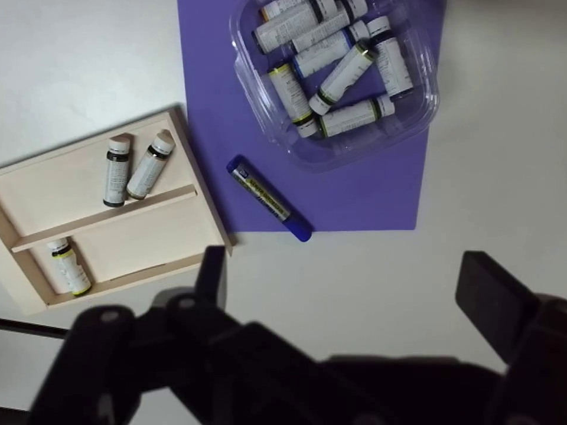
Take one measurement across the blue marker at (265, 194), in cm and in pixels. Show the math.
Real span ≈ 13.0 cm
Endpoints: (231, 160), (309, 238)
Span in pixels = √((309 − 231)² + (238 − 160)²) = 110 px
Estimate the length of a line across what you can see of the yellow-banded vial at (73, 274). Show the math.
Real span ≈ 7.6 cm
Endpoints: (56, 239), (83, 294)
Span in pixels = √((83 − 56)² + (294 − 239)²) = 61 px
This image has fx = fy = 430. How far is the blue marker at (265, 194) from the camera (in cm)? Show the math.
Distance from the camera = focal length × real span ÷ span in pixels = 430 × 13.0 ÷ 110 = 50.8 cm
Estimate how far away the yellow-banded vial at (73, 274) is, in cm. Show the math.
Distance from the camera = focal length × real span ÷ span in pixels = 430 × 7.6 ÷ 61 = 53.6 cm
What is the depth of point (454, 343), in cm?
58.9
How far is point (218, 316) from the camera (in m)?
0.11
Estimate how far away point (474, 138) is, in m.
0.47
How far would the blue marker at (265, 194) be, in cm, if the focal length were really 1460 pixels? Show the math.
Distance from the camera = focal length × real span ÷ span in pixels = 1460 × 13.0 ÷ 110 = 172.5 cm
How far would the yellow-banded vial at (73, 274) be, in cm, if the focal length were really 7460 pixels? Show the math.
Distance from the camera = focal length × real span ÷ span in pixels = 7460 × 7.6 ÷ 61 = 929.4 cm
